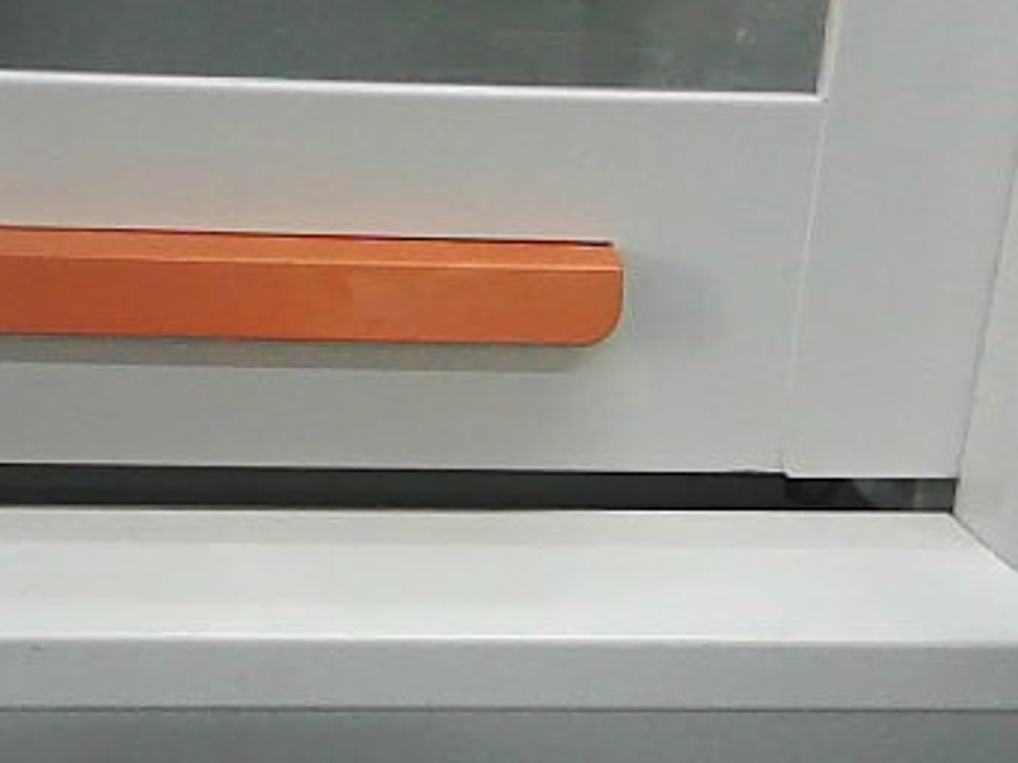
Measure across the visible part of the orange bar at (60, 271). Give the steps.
Physical span ≈ 2.8 cm
Opposite edges: (59, 335), (61, 231)
Span in pixels = √((61 - 59)² + (335 - 231)²) = 104 px
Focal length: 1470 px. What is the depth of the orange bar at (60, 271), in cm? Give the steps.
Depth = focal length × physical span / span in pixels = 1470 × 2.8 / 104 = 39.6 cm
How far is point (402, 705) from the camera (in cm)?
37.8
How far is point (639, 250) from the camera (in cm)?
41.2
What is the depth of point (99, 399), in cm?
41.1
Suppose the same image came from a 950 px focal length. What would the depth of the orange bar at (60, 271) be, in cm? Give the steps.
Depth = focal length × physical span / span in pixels = 950 × 2.8 / 104 = 25.6 cm
